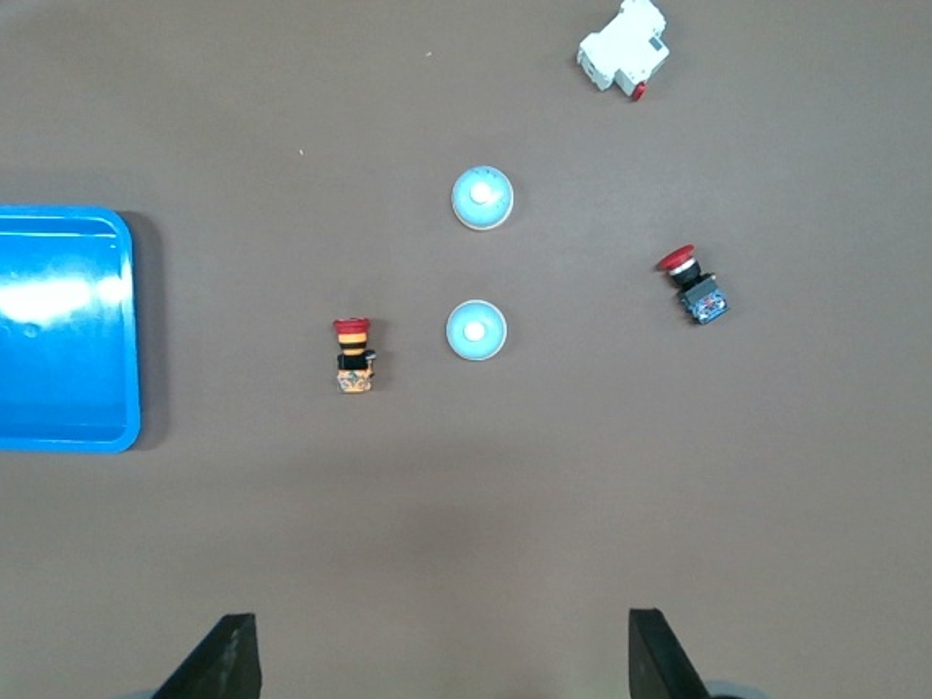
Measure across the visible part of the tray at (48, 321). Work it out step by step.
True size ≈ 26.2 cm
Edges: (49, 206), (49, 450)
Size in the image = 450 - 206 = 244 px
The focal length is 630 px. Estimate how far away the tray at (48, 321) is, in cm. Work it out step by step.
Depth = focal length * true size / size in the image = 630 * 26.2 / 244 = 67.6 cm
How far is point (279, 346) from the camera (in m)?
0.695
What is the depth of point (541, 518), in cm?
70.5
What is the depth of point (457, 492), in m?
0.706
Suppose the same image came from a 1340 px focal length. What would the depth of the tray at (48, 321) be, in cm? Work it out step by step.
Depth = focal length * true size / size in the image = 1340 * 26.2 / 244 = 143.9 cm
